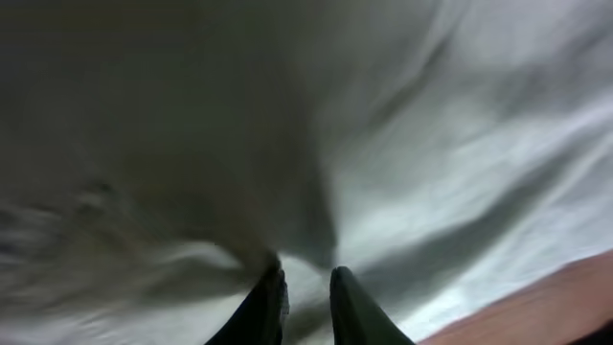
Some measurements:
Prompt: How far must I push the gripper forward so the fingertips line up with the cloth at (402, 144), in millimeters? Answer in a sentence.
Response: Along the tool axis, the cloth at (402, 144) sits beyond the tool tip by 30mm.

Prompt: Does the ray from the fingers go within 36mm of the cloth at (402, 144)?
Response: no

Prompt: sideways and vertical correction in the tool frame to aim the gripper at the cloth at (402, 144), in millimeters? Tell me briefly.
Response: You'd move 33mm right and 34mm up.

